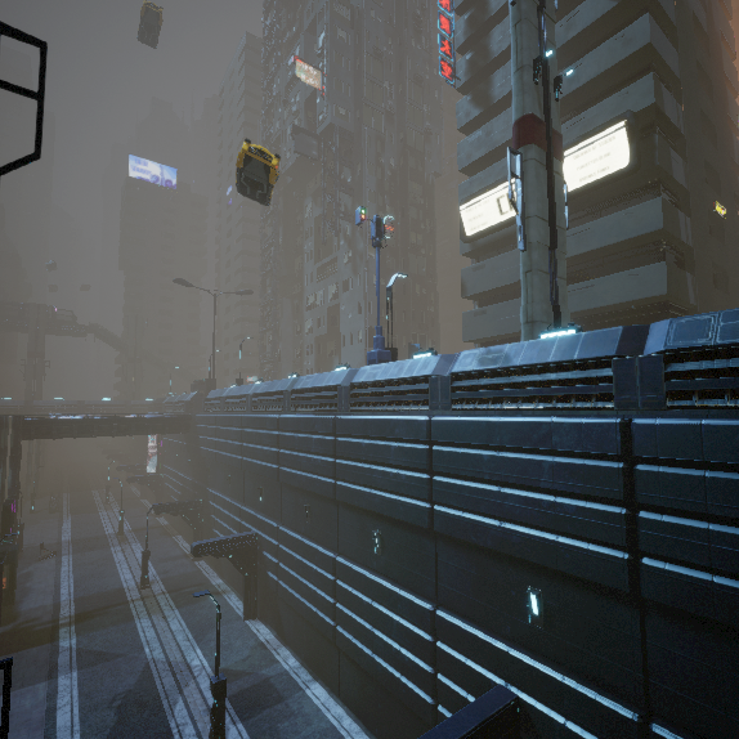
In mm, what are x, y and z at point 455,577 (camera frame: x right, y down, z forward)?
(2627, 6342, 12374)

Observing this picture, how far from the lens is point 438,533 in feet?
42.8

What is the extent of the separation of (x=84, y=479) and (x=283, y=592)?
73564mm

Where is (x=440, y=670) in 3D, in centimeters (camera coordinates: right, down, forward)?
(220, 918, 1237)

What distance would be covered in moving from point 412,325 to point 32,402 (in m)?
55.3

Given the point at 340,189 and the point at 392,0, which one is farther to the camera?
the point at 392,0

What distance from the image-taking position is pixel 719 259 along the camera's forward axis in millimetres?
23098

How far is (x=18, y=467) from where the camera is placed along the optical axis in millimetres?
33304

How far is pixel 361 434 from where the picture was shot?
16.4 meters

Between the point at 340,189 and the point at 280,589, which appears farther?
the point at 340,189

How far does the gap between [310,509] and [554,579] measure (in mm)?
12619

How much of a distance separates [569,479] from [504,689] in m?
5.89

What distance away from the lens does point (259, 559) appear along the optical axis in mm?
24328

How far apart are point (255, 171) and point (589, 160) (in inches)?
642

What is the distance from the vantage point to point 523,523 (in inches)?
409

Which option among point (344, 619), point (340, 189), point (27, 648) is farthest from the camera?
point (340, 189)

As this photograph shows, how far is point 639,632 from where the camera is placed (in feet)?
27.1

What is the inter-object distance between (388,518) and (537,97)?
52.2 feet

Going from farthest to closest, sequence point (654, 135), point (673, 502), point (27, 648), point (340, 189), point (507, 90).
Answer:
point (340, 189) > point (507, 90) > point (27, 648) > point (654, 135) > point (673, 502)

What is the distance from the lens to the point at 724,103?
87.1 feet

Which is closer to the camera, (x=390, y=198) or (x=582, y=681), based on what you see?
(x=582, y=681)

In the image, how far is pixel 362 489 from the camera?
16177 millimetres

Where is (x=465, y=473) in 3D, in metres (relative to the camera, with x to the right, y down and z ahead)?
(2.84, 3.05, 11.98)
